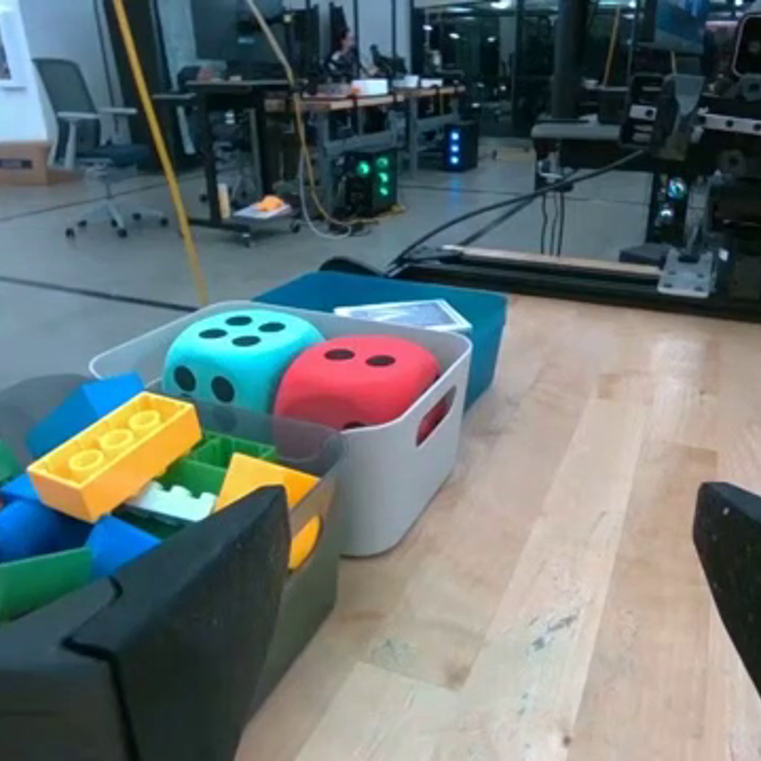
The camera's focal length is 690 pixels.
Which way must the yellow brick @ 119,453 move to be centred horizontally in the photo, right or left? Right
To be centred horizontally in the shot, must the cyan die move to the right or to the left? Right
